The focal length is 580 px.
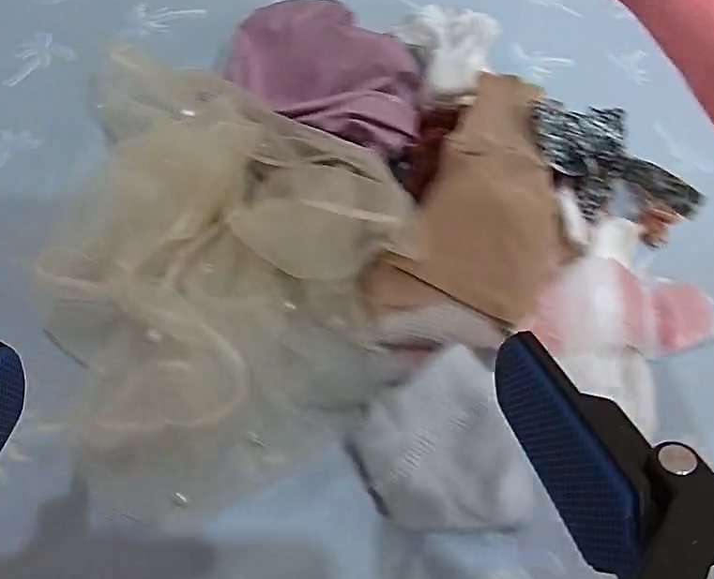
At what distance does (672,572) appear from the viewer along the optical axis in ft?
0.19

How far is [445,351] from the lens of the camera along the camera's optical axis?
0.630 ft

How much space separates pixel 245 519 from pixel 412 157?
0.16m

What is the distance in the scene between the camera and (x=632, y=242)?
25.7 cm

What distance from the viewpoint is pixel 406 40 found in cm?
31.3

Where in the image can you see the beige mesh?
(192, 257)

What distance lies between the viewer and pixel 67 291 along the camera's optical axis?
17.4cm

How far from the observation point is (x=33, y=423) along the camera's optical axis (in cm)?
18.9

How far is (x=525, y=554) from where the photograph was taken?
0.654ft

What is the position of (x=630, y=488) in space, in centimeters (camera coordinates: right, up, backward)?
(4.1, -3.1, -7.6)

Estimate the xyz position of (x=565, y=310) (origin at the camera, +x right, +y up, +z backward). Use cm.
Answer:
(8.2, -1.1, -21.9)

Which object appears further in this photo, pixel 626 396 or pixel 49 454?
pixel 626 396

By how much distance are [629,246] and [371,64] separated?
153 millimetres

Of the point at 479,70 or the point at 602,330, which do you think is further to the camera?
the point at 479,70

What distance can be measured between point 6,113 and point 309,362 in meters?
0.21

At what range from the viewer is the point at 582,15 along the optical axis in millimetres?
405

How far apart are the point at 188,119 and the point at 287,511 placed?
14.6 centimetres

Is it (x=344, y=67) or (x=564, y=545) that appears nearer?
(x=564, y=545)
